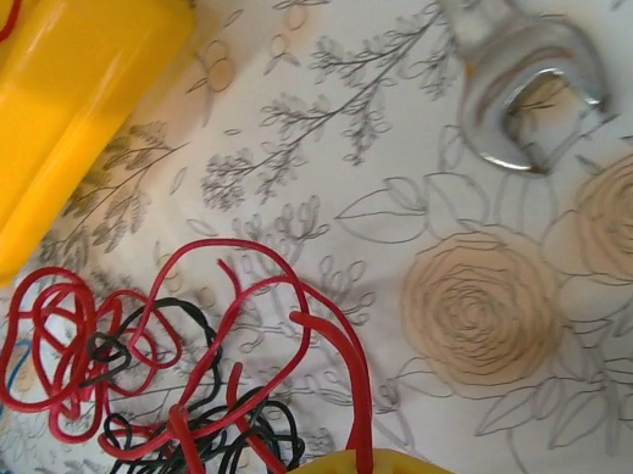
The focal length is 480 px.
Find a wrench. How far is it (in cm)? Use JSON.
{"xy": [526, 76], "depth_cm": 9.7}
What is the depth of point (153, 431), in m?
0.182
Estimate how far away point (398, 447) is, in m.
0.131
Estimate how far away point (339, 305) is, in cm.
13.4
